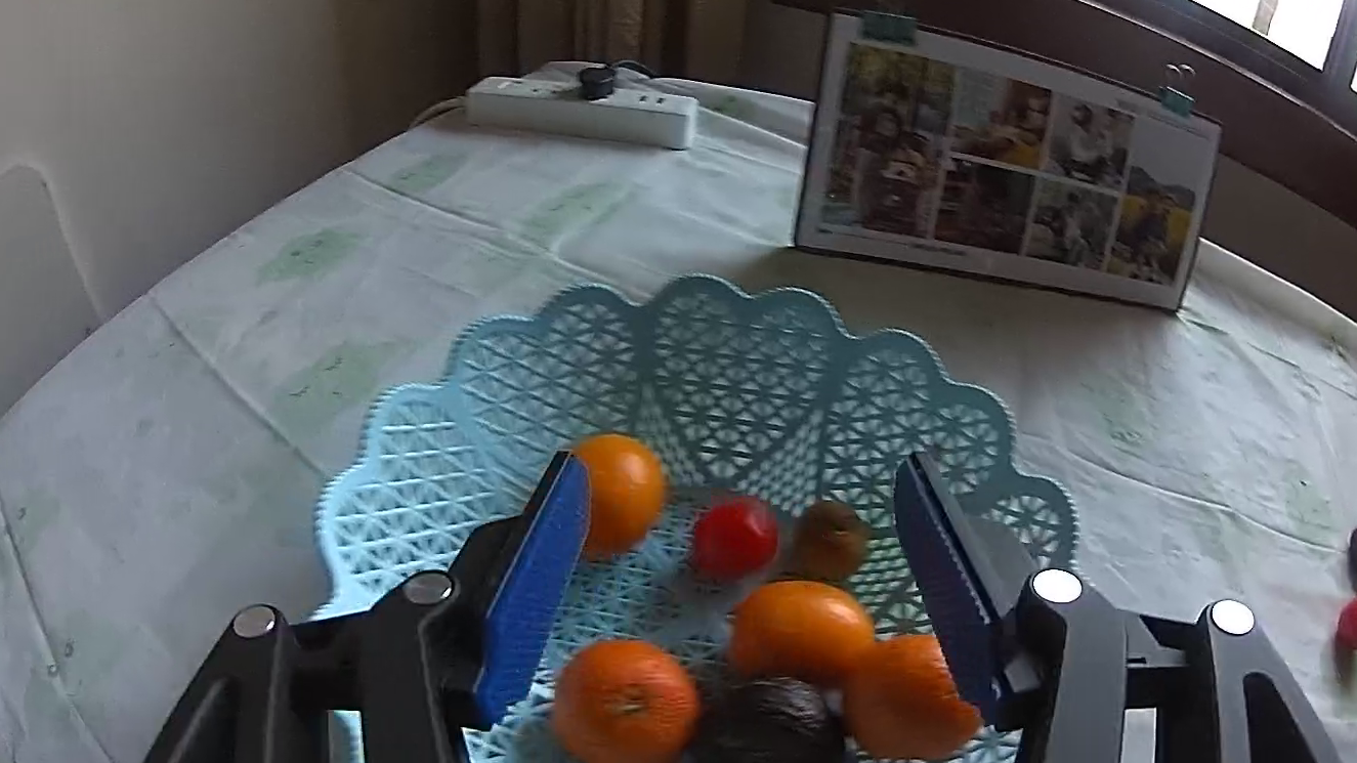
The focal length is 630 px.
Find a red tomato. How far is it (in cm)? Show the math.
Position in the image: (734, 539)
Edges: (692, 538), (776, 538)
Size in the image = 776 - 692 = 84 px
True size ~ 2.6 cm
Distance from the camera = focal length * true size / size in the image = 630 * 2.6 / 84 = 19.5 cm
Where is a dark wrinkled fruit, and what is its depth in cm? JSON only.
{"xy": [769, 747], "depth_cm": 12.6}
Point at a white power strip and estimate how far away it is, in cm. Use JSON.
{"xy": [547, 104], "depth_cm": 45.7}
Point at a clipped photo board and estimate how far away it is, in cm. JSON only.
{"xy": [957, 155], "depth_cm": 35.2}
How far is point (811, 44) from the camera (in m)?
0.797
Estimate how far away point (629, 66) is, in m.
0.541
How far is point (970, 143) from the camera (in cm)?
34.9
